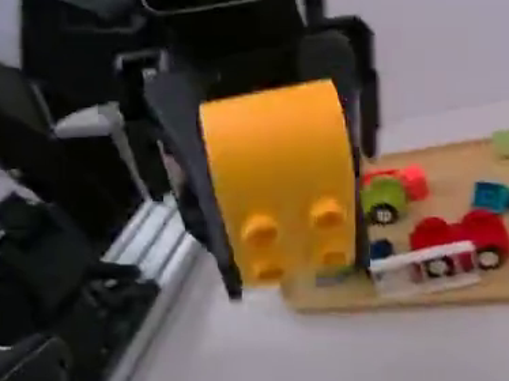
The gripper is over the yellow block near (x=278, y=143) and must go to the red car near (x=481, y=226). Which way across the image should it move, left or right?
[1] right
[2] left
[1]
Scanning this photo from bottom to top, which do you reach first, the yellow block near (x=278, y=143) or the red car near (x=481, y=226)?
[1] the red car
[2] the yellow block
[1]
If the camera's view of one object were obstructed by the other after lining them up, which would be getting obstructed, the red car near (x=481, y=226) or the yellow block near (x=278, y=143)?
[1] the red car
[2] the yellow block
[1]
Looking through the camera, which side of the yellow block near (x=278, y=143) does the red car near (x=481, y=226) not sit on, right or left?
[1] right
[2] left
[2]
